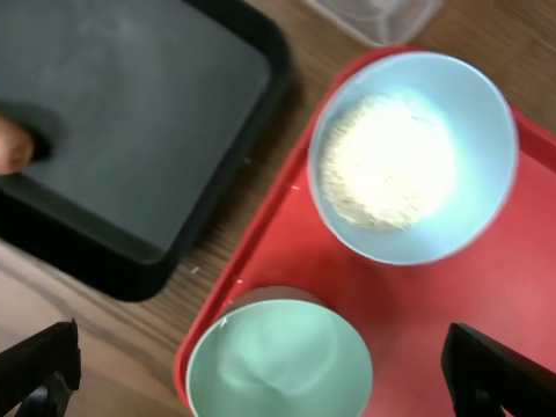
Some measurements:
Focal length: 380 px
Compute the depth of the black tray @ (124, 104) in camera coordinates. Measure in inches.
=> Approximately 9.3 inches.
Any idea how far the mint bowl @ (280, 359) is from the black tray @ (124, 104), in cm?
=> Approximately 21.4 centimeters.
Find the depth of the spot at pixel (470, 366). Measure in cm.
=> Approximately 8.5 centimeters.
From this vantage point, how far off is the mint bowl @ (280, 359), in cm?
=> Approximately 28.7 centimeters.
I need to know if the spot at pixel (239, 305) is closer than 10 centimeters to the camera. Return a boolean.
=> False
